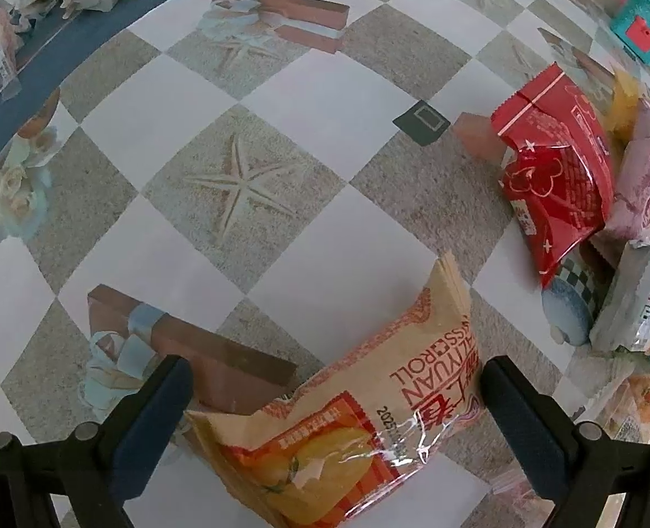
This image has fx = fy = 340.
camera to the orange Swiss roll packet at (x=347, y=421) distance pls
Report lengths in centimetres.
Maybe 8.1 centimetres.
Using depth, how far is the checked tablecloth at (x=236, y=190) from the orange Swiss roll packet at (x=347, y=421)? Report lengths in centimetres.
Somewhere around 9.7 centimetres.
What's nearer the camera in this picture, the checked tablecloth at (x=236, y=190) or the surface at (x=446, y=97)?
I'd say the checked tablecloth at (x=236, y=190).
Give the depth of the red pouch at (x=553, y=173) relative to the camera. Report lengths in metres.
It's about 0.114 metres away.
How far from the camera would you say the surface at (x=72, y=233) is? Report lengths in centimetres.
12.3 centimetres from the camera.
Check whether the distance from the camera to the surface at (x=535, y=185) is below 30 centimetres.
yes
